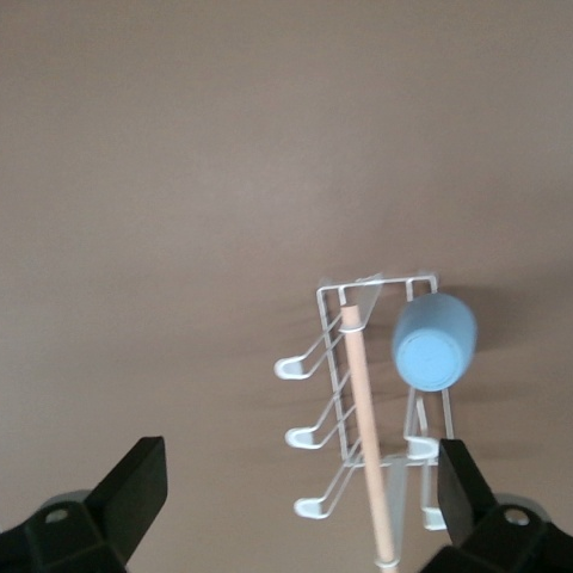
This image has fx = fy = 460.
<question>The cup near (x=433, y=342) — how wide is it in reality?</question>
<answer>69 millimetres</answer>
